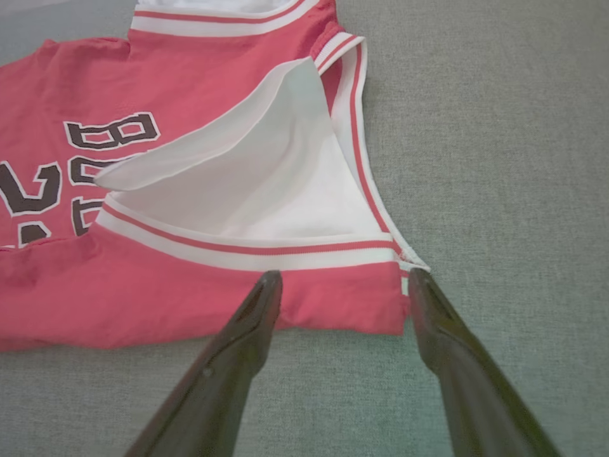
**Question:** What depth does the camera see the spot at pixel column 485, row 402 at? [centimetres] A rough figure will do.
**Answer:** about 6 centimetres

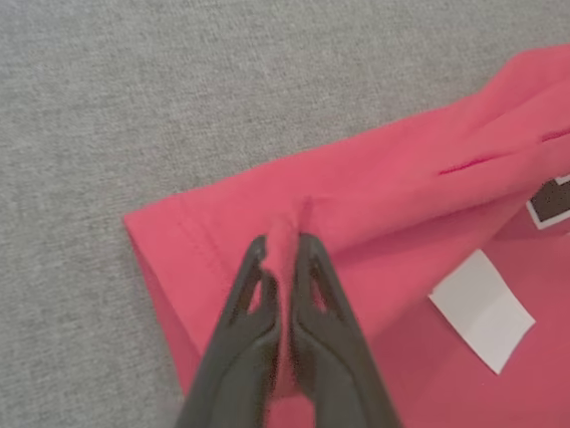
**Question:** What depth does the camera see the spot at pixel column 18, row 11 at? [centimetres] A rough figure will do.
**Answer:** about 17 centimetres

